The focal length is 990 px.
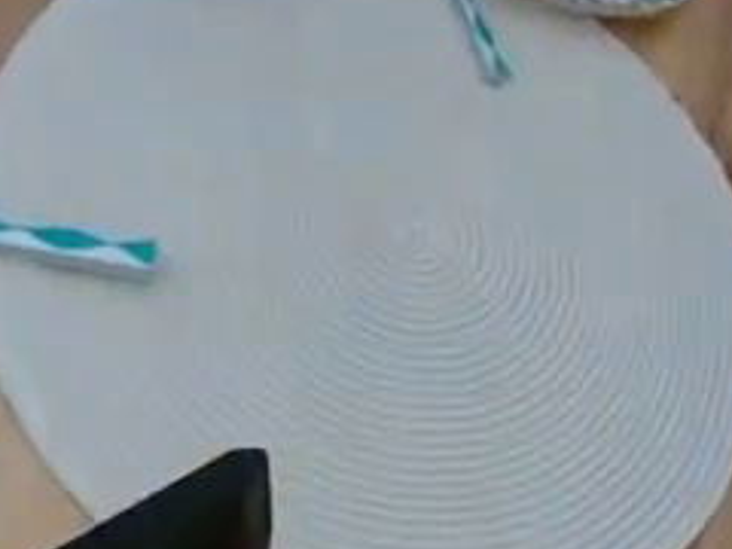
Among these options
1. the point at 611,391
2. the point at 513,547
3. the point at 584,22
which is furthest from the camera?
the point at 584,22

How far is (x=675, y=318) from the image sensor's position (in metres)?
0.469

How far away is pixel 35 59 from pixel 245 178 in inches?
4.06

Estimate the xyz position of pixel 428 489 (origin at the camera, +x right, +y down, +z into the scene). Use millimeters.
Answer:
(26, 87, 394)

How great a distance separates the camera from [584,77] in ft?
1.733

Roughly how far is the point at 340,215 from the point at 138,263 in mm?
93

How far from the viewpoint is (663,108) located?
0.535 metres

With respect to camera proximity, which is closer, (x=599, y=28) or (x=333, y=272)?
(x=333, y=272)

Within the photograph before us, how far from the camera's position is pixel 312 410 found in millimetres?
395

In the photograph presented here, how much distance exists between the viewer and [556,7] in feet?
1.799

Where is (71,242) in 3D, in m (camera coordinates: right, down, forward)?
(-0.113, -0.012, 0.392)

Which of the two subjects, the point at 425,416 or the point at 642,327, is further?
the point at 642,327

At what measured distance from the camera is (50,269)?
39.5 centimetres

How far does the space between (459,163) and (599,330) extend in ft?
0.339

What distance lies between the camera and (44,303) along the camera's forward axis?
388mm

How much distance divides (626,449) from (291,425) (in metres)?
0.150

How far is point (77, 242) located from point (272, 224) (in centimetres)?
8.1

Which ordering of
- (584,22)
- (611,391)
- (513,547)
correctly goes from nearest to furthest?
(513,547)
(611,391)
(584,22)

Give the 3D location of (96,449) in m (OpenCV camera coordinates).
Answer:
(-0.098, 0.065, 0.368)

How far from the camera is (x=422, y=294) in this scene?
43.1cm

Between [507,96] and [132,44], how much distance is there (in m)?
0.182

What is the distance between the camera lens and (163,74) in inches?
17.84
